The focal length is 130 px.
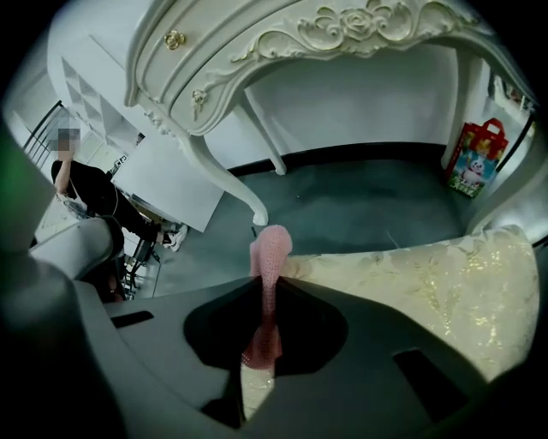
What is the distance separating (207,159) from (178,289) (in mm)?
1083

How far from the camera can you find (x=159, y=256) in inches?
51.03

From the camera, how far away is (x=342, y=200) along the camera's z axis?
56.8cm

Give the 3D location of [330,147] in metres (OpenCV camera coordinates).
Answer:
(0.313, -0.365, 0.616)

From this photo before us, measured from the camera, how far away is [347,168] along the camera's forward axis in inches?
24.71

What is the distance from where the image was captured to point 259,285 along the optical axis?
3.61 inches

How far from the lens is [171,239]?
101.9 cm

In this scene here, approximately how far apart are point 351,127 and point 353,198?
338 mm

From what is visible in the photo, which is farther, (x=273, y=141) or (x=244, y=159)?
(x=244, y=159)

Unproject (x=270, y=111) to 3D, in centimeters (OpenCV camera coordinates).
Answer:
(-1.4, -51.4, 54.1)

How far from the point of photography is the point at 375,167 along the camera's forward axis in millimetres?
544

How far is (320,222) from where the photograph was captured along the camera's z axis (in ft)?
1.890

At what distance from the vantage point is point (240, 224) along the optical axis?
2.682 ft

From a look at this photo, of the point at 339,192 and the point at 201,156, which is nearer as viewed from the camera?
the point at 201,156

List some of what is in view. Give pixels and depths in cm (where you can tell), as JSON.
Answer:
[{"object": "cushioned seat", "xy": [445, 292]}, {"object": "pink cloth", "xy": [271, 244], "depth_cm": 10.3}]

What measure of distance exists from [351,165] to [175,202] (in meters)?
1.161

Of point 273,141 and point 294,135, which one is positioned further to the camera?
point 273,141

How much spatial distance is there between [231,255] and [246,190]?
0.426m
